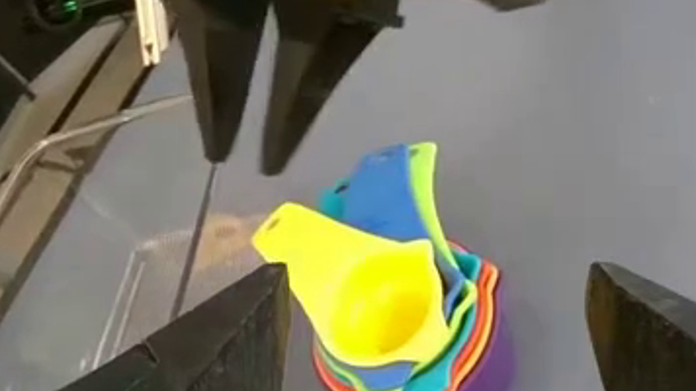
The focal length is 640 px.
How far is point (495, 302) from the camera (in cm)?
25.8
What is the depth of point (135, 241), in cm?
46.6
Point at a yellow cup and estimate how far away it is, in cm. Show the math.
Position in the image: (364, 280)
Edge pixels: (333, 356), (367, 235)
Span in pixels = √((367 - 333)² + (356 - 235)²) = 126 px
Physical span ≈ 5.3 cm
Distance = focal length · physical span / span in pixels = 640 · 5.3 / 126 = 26.9 cm
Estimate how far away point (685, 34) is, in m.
0.390
